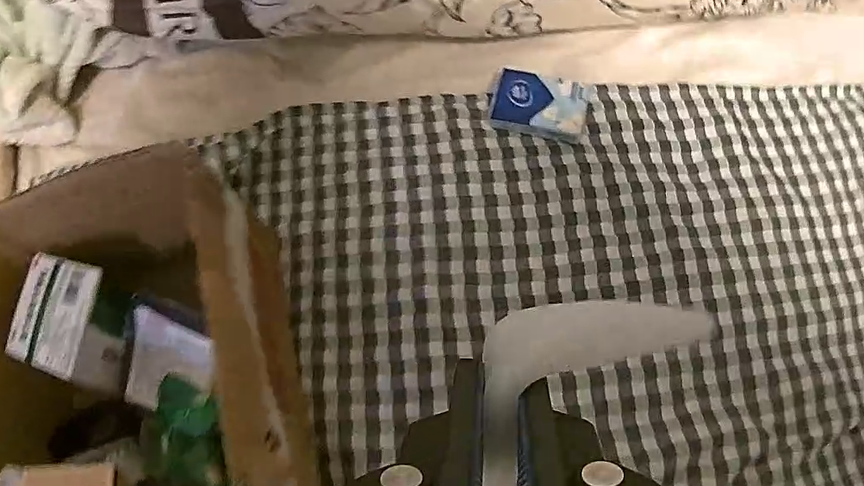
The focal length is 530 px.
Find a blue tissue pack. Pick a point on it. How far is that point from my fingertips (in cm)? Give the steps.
Where the fingertips would meet: at (506, 370), depth ≈ 13.1 cm
Blue tissue pack: at (525, 102), depth ≈ 40.0 cm
Forward = object depth − fingertip depth = 40.0 − 13.1 = 26.9 cm
Right of the fingertips ≈ 1.5 cm
Down from the fingertips ≈ -13.4 cm
Total distance = √(forward² + right² + down²) = √(26.9² + 1.5² + (-13.4)²) = 30.1 cm
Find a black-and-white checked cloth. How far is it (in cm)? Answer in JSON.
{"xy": [827, 220], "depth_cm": 37.6}
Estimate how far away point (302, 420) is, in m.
0.282
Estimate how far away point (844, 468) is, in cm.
30.2
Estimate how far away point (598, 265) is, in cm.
36.1
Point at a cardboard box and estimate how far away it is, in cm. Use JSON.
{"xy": [148, 215], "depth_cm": 27.2}
